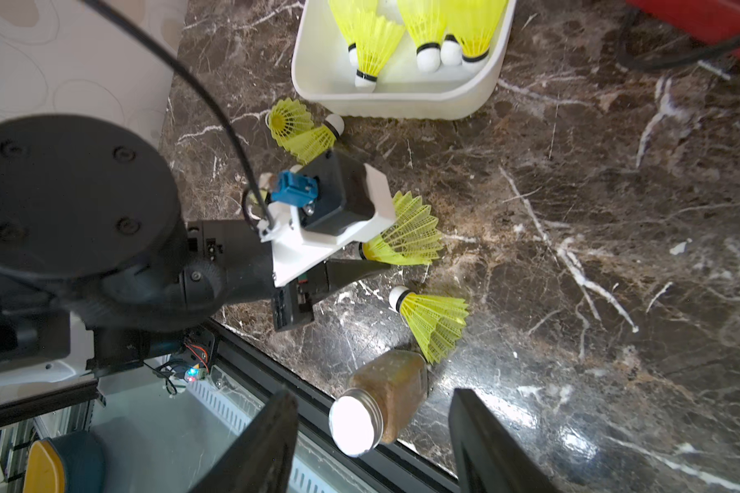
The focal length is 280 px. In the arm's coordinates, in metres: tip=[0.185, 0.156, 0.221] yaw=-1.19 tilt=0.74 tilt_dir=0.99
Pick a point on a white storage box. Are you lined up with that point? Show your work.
White storage box: at (447, 95)
Going straight down, the gripper lands at: (472, 323)
Offset right in the picture ≈ -0.003 m
Offset up in the picture ≈ 0.192 m
Picture right, in the arm's axes = (cos(yaw), sin(yaw)) = (cos(-1.19), sin(-1.19)) = (0.372, -0.928)
Picture up, in the arm's axes = (-sin(yaw), cos(yaw)) = (0.928, 0.372)
Move = offset right × picture right + offset up × picture up = -0.003 × (0.372, -0.928) + 0.192 × (0.928, 0.372) = (0.177, 0.074) m
New position = tip + move = (0.185, 0.156) + (0.177, 0.074) = (0.362, 0.230) m
Length of the move = √(0.177² + 0.074²) = 0.192 m
Lined up (within 0.02 m)? 0.192 ≥ 0.02, so no
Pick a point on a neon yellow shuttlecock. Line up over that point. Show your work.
Neon yellow shuttlecock: at (420, 29)
Going straight down, the gripper lands at: (472, 323)
Offset right in the picture ≈ -0.036 m
Offset up in the picture ≈ 0.290 m
Picture right, in the arm's axes = (cos(yaw), sin(yaw)) = (cos(-1.19), sin(-1.19)) = (0.372, -0.928)
Picture up, in the arm's axes = (-sin(yaw), cos(yaw)) = (0.928, 0.372)
Move = offset right × picture right + offset up × picture up = -0.036 × (0.372, -0.928) + 0.290 × (0.928, 0.372) = (0.256, 0.141) m
New position = tip + move = (0.185, 0.156) + (0.256, 0.141) = (0.441, 0.297) m
Length of the move = √(0.256² + 0.141²) = 0.292 m
Lined up before moving (within 0.02 m)? 0.292 ≥ 0.02, so no
